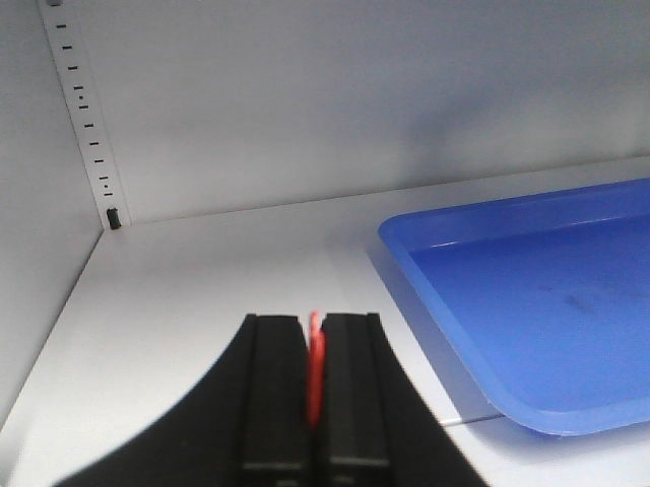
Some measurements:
**Question:** In three-dimensional space, how far apart are the point at (21,91) and the point at (229,466)?
**Answer:** roughly 44.4 cm

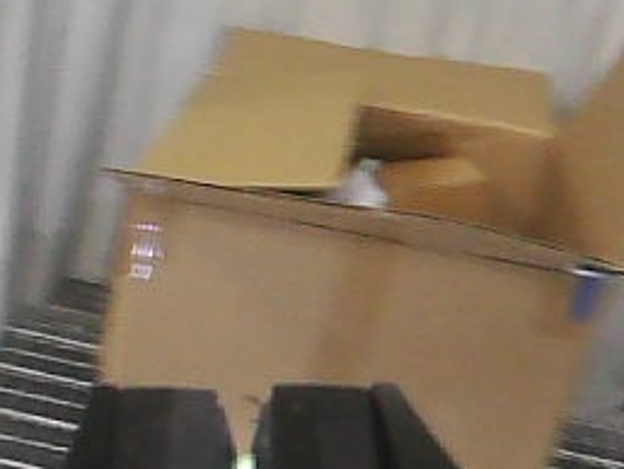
**Question:** In three-dimensional space, how far apart are the point at (291,15) and the point at (407,296)?
**Answer:** roughly 70.5 cm

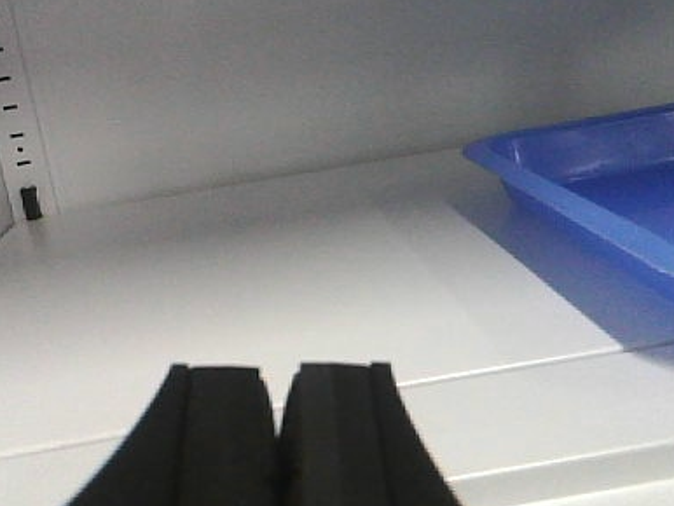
**Question:** In three-dimensional space, how far apart are the point at (109,61) and the point at (549,243)?
**Answer:** roughly 33.7 cm

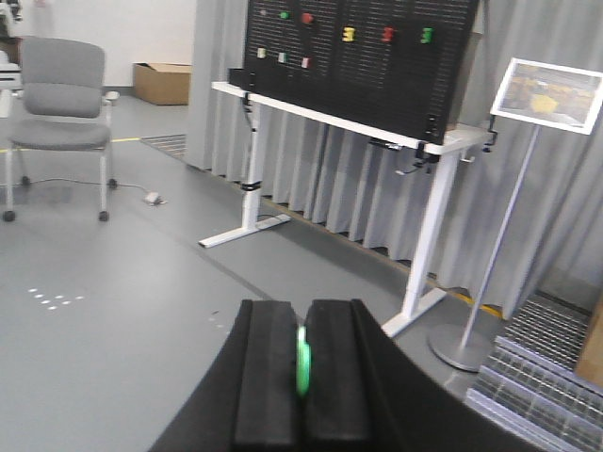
**Question:** In three-dimensional space, how far apart are the point at (509,374) and the point at (316,56)?
**Answer:** roughly 133.9 cm

